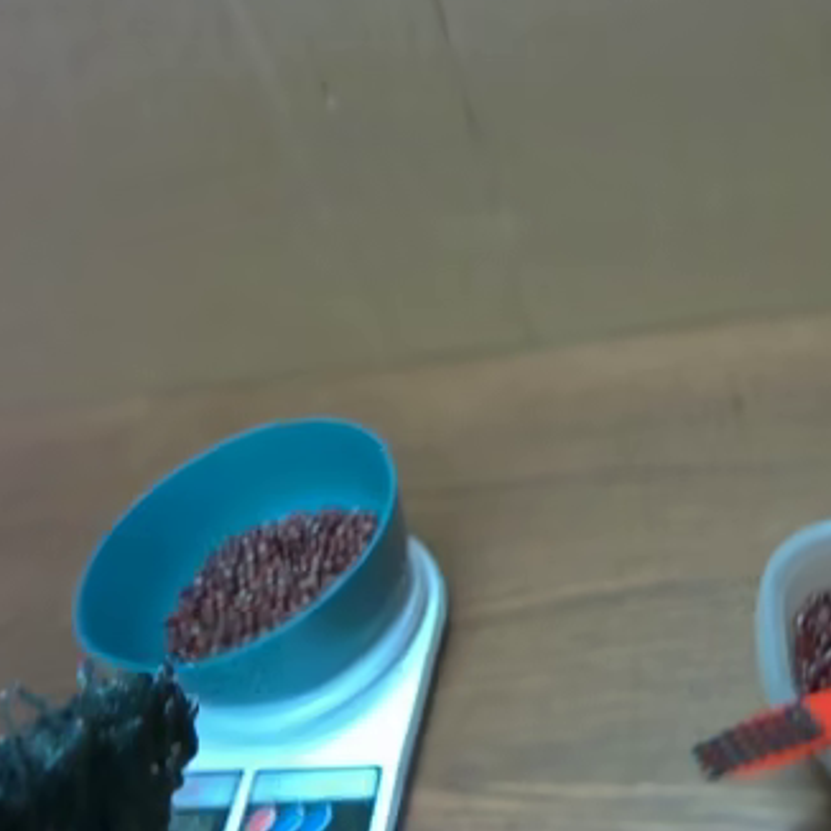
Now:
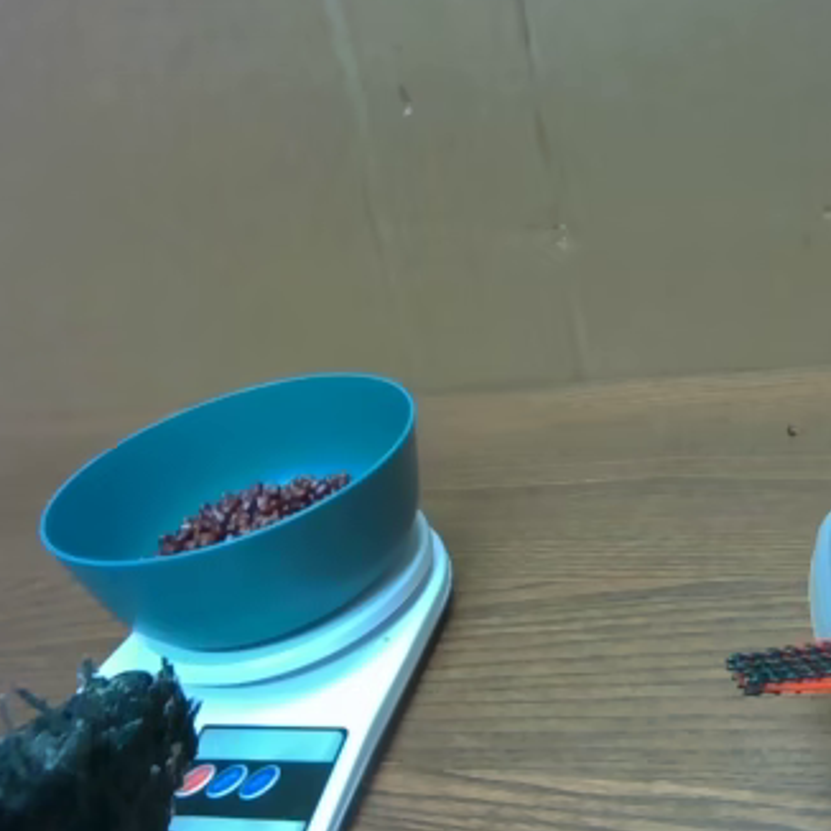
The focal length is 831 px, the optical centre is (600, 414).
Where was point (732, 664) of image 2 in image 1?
[698, 749]
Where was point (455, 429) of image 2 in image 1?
[422, 414]
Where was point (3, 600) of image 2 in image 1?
[32, 637]
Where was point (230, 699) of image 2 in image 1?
[277, 745]
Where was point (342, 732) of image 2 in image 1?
[377, 770]
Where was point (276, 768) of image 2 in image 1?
[328, 807]
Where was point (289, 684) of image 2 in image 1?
[325, 725]
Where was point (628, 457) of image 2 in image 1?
[589, 441]
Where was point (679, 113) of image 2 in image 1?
[607, 95]
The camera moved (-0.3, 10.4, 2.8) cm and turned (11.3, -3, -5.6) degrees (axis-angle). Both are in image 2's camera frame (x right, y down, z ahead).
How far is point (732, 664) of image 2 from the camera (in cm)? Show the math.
Match in image 1: (698, 749)
Lens distortion: small
Without the rotation = (698, 749) rotated by (-11.3, 3, 5.6) degrees = (710, 974)
Shift in y = 974 - 664 = 310 px
Pixels from centre = 974 - 414 = 560 px
Depth = (focal length × move down - pixels from centre × move ahead) / shift = (831 × 10.4 - 560 × 2.8) / 310 = (8642.4 - 1568) / 310 = 7074.4 / 310 = 22.8 cm
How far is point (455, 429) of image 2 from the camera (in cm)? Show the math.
Match in image 1: (422, 414)
Lens distortion: small
Without the rotation = (422, 414) rotated by (-11.3, 3, 5.6) degrees = (457, 563)
Shift in y = 563 - 429 = 134 px
Pixels from centre = 563 - 414 = 149 px
Depth = (focal length × move down - pixels from centre × move ahead) / shift = (831 × 10.4 - 149 × 2.8) / 134 = (8642.4 - 417.2) / 134 = 8225.2 / 134 = 61.4 cm
